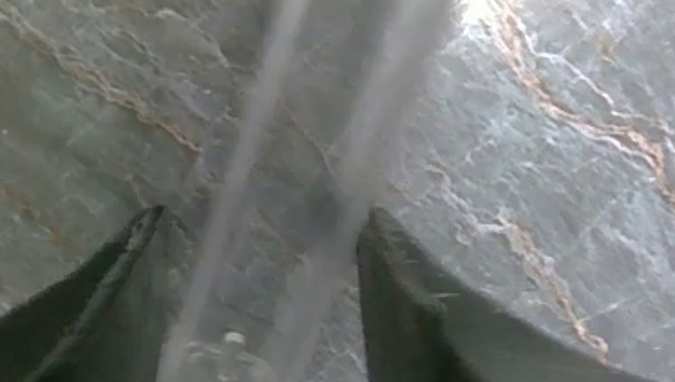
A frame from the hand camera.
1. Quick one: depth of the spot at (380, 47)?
around 13.9 cm
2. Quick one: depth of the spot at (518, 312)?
around 16.4 cm
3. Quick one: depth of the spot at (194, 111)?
around 14.3 cm
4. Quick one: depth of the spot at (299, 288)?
around 16.0 cm
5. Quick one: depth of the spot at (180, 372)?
around 16.9 cm
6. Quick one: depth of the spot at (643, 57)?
around 14.1 cm
